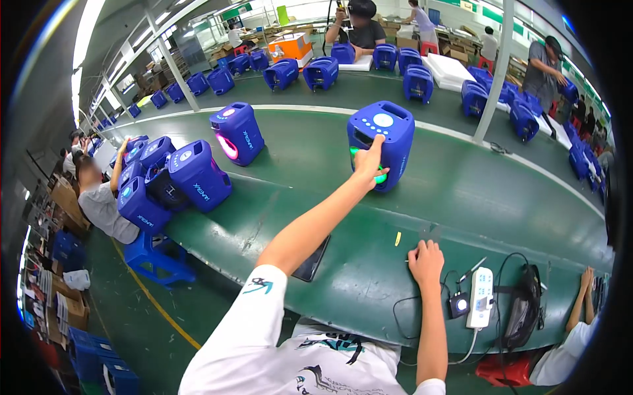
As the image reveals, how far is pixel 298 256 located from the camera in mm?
379

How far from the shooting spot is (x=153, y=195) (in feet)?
2.441

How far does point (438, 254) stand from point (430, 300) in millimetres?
136

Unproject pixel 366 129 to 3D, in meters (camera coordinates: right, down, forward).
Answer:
(0.137, -0.183, 0.478)

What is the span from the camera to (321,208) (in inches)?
16.16

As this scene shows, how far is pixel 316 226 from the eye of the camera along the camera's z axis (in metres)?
0.403

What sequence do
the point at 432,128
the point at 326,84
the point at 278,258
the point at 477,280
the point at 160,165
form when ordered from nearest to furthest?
the point at 278,258 → the point at 477,280 → the point at 160,165 → the point at 432,128 → the point at 326,84

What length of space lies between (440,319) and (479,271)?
0.223m

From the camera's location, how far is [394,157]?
0.502 m

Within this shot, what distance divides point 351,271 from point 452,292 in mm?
323

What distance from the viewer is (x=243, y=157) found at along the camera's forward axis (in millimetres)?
844

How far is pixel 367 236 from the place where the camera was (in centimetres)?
59.8

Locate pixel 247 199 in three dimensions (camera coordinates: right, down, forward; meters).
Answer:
(-0.255, -0.009, 0.772)

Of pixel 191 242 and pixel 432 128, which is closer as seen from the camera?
pixel 191 242

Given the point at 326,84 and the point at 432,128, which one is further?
the point at 326,84

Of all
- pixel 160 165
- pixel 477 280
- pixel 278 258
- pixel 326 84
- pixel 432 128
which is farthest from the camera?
pixel 326 84

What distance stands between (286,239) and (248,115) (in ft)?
2.058

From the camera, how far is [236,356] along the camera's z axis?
17.5 centimetres

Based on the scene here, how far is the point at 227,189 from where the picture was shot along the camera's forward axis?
0.776 meters

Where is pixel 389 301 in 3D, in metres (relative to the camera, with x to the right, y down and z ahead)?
(0.213, 0.274, 0.479)

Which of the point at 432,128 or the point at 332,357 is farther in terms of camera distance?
the point at 432,128

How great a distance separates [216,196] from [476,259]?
98.4 centimetres

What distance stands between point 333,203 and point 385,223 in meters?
0.276
